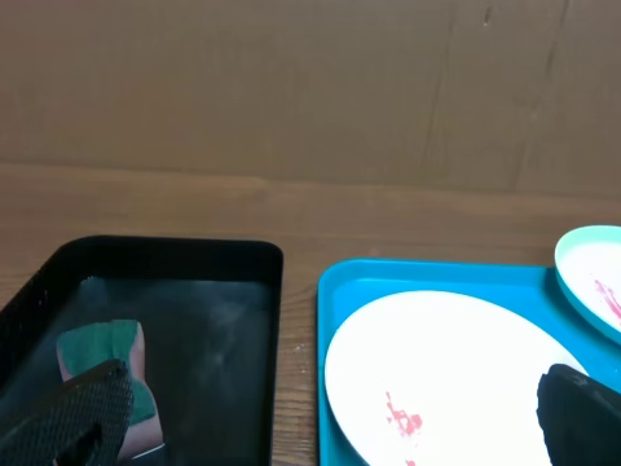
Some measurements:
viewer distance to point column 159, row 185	576 mm
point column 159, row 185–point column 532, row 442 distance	508 mm
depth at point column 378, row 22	523 mm
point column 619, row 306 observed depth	368 mm
